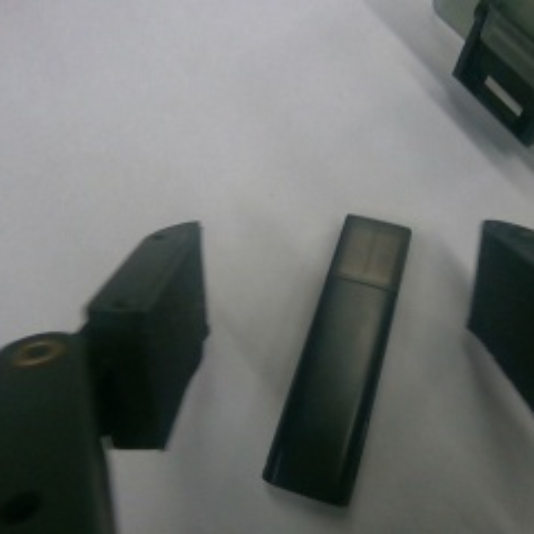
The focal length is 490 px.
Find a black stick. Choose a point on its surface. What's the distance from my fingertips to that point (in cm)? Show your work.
Where the fingertips would meet: at (344, 294), depth ≈ 11.2 cm
Black stick: at (341, 363), depth ≈ 10.2 cm
Ahead = object depth − fingertip depth = 10.2 − 11.2 = -1.0 cm
Right of the fingertips ≈ -0.1 cm
Down from the fingertips ≈ 1.4 cm
Total distance = √(ahead² + right² + down²) = √((-1.0)² + (-0.1)² + 1.4²) = 1.7 cm
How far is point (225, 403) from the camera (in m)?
0.109
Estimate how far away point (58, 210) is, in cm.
12.9
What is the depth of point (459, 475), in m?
0.100
